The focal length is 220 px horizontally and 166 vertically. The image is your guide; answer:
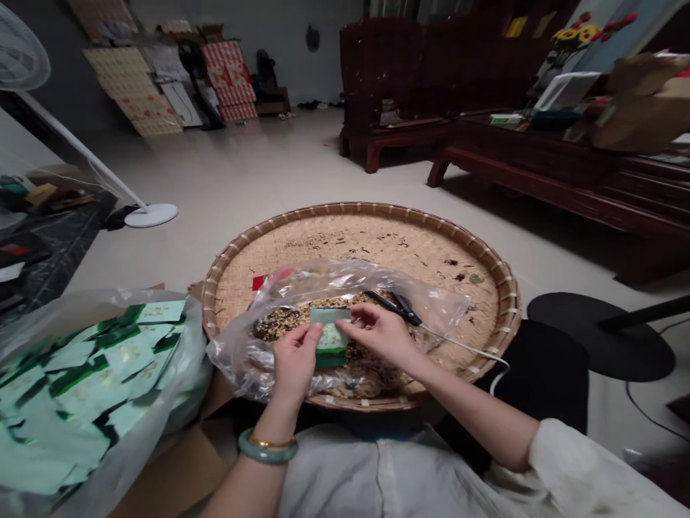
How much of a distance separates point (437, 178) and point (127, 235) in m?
2.336

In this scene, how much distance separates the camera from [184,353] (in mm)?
297

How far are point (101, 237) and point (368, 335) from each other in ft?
6.774

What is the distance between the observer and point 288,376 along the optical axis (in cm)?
27.2

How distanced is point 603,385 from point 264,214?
2.006 metres

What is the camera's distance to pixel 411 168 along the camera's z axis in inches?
79.82

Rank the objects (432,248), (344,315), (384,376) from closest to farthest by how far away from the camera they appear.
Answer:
(344,315) < (384,376) < (432,248)

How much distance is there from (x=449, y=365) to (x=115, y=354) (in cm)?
56.6

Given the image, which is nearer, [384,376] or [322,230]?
[384,376]

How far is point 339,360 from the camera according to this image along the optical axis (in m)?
0.336

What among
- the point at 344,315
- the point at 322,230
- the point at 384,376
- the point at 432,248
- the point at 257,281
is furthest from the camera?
the point at 322,230

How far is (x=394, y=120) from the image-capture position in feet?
5.628

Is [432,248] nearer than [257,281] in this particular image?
No

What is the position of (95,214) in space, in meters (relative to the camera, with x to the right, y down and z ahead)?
(-1.810, -0.429, 1.447)

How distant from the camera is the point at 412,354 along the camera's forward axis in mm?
281

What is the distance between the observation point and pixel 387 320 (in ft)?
1.008

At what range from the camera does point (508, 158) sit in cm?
128.9

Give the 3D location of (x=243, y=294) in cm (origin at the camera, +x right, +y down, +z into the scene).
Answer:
(-26.3, 12.2, 55.5)

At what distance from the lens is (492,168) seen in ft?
4.489

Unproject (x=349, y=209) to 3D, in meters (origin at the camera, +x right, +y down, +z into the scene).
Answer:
(0.011, -0.215, 0.743)

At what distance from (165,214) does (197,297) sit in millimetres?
1552

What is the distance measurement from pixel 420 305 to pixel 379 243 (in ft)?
0.960
